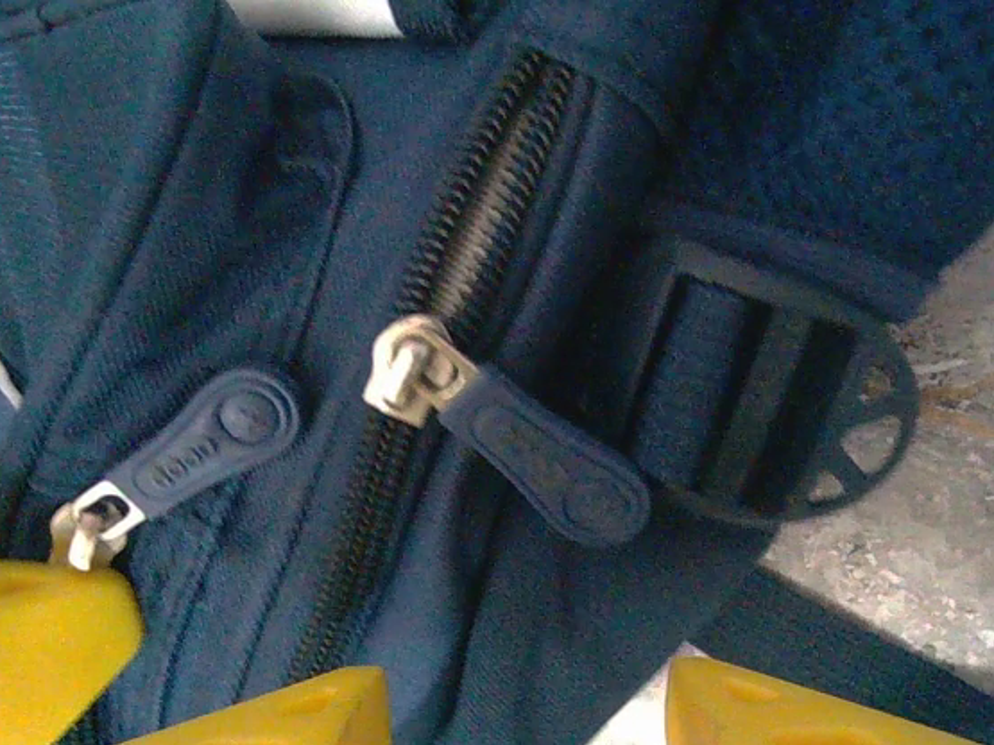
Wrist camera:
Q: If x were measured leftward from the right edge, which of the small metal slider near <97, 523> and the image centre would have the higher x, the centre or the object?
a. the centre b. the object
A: b
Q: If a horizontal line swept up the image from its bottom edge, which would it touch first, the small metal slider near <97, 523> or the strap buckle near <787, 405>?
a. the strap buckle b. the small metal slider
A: b
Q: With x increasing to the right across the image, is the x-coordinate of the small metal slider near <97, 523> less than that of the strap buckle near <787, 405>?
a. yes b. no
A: a
